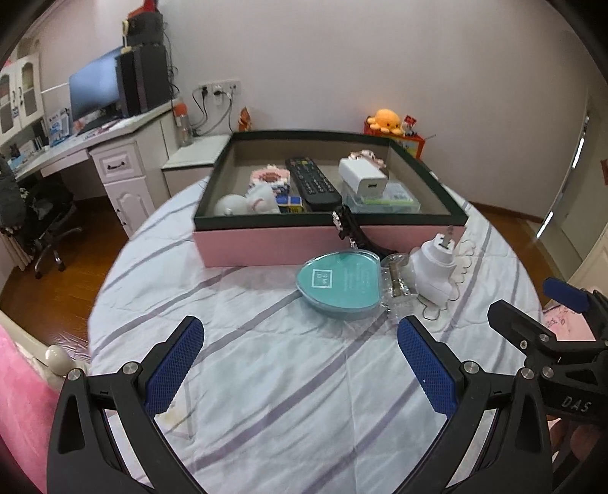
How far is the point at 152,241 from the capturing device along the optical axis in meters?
0.24

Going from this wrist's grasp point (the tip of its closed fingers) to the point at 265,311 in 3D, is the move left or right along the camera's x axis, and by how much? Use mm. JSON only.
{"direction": "left", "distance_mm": 27}

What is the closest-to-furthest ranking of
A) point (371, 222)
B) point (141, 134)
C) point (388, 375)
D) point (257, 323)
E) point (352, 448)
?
point (352, 448) < point (388, 375) < point (257, 323) < point (371, 222) < point (141, 134)

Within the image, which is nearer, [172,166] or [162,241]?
[162,241]

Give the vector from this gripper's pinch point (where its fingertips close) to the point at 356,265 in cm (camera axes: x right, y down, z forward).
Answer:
(4.8, -2.2, 5.7)

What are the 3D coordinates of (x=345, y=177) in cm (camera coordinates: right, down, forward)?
(5.6, -8.6, 26.2)

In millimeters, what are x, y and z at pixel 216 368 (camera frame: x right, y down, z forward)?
(-60, 88, 151)

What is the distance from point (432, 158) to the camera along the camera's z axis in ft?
4.57

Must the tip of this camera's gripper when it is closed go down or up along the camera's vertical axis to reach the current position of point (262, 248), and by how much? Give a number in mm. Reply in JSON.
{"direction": "up", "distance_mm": 37}

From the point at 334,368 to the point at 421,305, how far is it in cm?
10.6

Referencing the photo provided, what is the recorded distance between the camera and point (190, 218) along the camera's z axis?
269 mm

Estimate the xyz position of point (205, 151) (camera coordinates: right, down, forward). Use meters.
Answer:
(-0.497, -0.529, 1.107)

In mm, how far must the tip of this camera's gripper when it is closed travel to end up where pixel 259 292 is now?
81

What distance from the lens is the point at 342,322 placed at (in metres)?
0.19

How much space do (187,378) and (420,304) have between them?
0.21m

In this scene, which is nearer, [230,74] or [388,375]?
[388,375]

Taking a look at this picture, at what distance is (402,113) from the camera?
3.892ft

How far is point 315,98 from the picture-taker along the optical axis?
1145mm

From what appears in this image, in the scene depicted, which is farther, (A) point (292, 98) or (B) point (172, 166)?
(A) point (292, 98)

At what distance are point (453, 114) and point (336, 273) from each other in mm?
1683

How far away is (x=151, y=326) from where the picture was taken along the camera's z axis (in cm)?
16.7

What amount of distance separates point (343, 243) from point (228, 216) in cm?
10.5

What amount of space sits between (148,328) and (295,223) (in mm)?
159

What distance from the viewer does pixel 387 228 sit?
205mm

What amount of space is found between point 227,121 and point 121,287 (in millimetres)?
1323

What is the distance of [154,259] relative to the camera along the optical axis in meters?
0.22

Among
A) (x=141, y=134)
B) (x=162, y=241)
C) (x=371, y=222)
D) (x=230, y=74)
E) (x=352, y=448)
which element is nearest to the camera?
(x=352, y=448)
